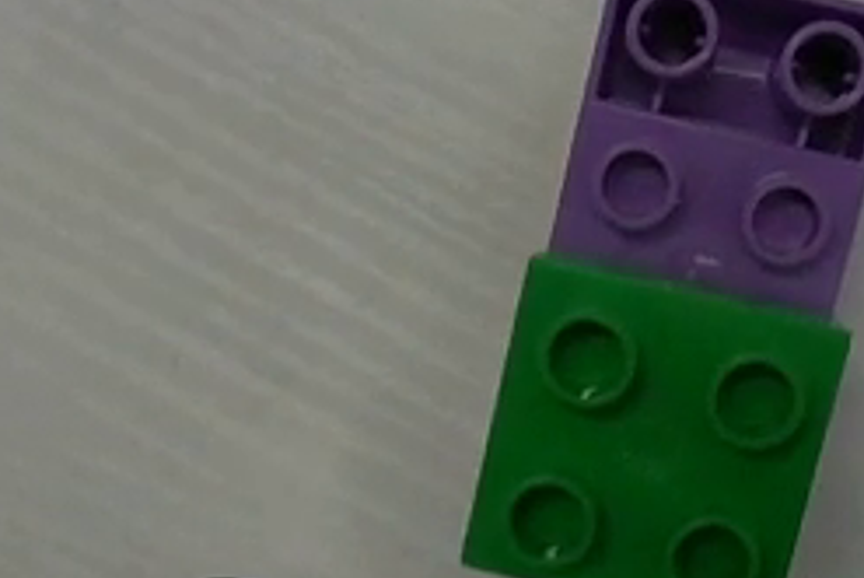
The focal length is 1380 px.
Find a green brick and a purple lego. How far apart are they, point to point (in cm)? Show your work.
Green brick: at (662, 411), depth ≈ 12.9 cm
Purple lego: at (732, 103), depth ≈ 14.5 cm
Gap across the image ≈ 3.3 cm
Depth gap = 14.5 − 12.9 = 1.6 cm
Straight-line distance = √(gap across the image² + depth gap²) = √(3.3² + 1.6²) = 3.7 cm
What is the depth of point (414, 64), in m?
0.162
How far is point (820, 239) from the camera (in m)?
0.140
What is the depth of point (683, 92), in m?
0.144
